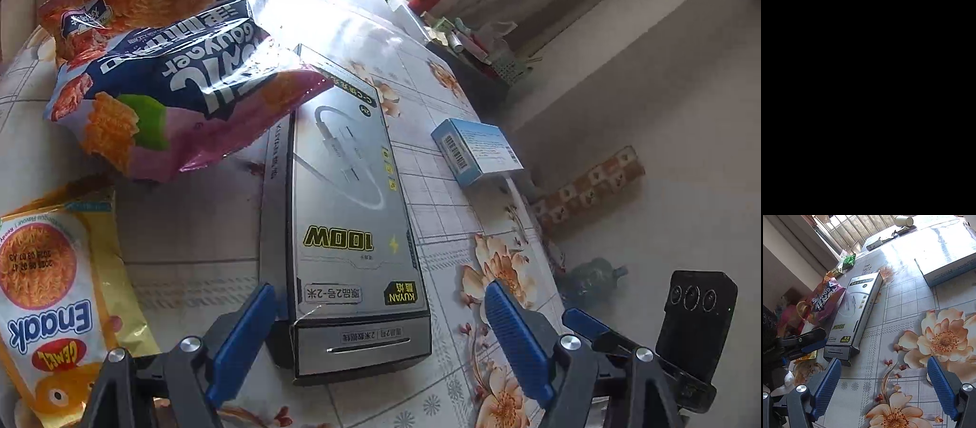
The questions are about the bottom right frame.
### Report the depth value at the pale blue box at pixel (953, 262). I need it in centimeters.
Roughly 19.2 cm from the viewpoint.

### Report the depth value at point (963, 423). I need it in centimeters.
Roughly 4.3 cm from the viewpoint.

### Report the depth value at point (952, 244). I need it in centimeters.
Roughly 21.6 cm from the viewpoint.

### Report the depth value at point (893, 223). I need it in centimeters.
Roughly 181.8 cm from the viewpoint.

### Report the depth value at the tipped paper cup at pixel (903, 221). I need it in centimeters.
Roughly 59.5 cm from the viewpoint.

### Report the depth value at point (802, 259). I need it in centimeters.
Roughly 119.0 cm from the viewpoint.

